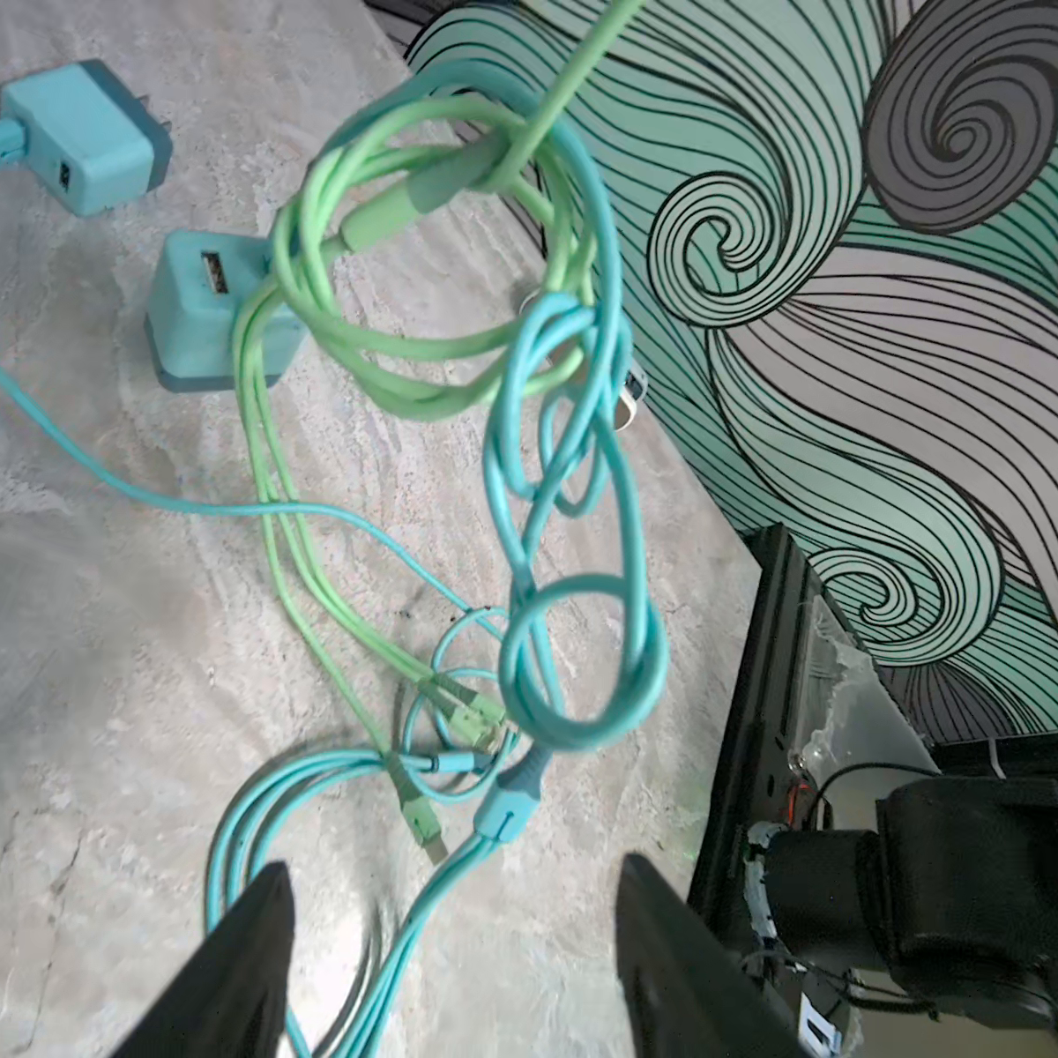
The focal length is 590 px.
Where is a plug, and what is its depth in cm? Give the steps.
Location: (96, 152)
Edges: (23, 163), (145, 108)
Span in the image = √((145 − 23)² + (163 − 108)²) = 134 px
True span ≈ 5.0 cm
Depth = focal length × true span ÷ span in the image = 590 × 5.0 ÷ 134 = 22.0 cm
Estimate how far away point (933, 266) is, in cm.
41.2
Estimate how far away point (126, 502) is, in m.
0.215
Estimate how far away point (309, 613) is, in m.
0.244
